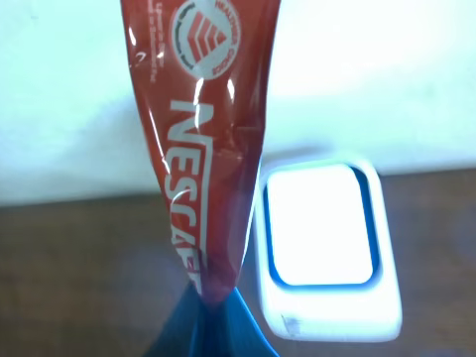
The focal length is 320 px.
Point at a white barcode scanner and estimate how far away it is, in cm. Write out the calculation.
Position in the image: (326, 271)
Endpoints: (257, 256), (390, 244)
Apparent size = sqrt((390 - 257)^2 + (256 - 244)^2) = 134 px
Actual size ≈ 8.7 cm
Distance = focal length * actual size / apparent size = 320 * 8.7 / 134 = 20.8 cm
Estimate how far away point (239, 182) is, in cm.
7.9
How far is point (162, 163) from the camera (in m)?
0.079
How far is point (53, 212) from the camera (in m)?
0.424
